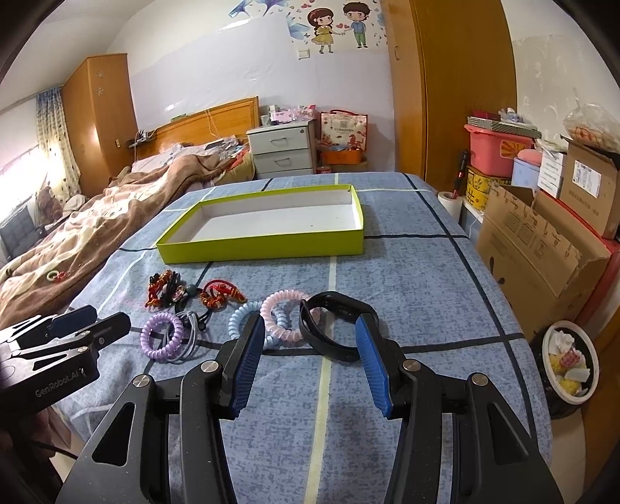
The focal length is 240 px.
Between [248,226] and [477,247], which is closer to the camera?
[248,226]

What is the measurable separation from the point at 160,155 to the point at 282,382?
2202 mm

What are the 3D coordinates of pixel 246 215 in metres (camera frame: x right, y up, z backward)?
(-0.105, 0.076, -0.389)

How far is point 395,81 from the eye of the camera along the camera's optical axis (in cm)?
120.5

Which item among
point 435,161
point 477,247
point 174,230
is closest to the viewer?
point 174,230

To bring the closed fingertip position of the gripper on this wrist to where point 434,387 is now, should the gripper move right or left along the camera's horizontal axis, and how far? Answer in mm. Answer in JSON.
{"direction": "right", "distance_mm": 40}

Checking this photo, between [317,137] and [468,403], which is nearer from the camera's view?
[468,403]

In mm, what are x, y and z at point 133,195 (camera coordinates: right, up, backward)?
(-946, 351, -1001)

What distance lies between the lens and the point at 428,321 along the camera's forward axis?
17.9cm

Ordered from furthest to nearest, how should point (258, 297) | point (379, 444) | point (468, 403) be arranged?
point (258, 297) → point (379, 444) → point (468, 403)

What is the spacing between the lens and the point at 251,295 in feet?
0.77

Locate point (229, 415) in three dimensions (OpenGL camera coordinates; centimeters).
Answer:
(-2.5, -4.9, -6.1)

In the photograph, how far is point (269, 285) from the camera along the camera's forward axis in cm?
24.3

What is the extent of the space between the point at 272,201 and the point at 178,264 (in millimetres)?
184

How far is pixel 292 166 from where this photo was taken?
4.752 ft

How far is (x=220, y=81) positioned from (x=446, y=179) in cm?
187.6

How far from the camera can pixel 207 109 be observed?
5.199 feet

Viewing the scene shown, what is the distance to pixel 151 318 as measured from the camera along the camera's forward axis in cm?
19.8

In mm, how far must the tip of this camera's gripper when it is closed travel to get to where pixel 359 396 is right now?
64

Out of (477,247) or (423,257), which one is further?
(477,247)

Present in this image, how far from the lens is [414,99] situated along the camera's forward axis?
909 millimetres

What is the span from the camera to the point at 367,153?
1.73 meters

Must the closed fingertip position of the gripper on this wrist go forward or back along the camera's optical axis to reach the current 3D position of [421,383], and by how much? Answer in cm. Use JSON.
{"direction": "back", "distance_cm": 6.5}

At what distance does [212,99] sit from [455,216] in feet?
6.68

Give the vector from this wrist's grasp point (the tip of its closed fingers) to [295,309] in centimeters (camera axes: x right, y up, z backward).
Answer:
(-1.3, -0.8, -8.4)

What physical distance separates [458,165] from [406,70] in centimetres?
60.5
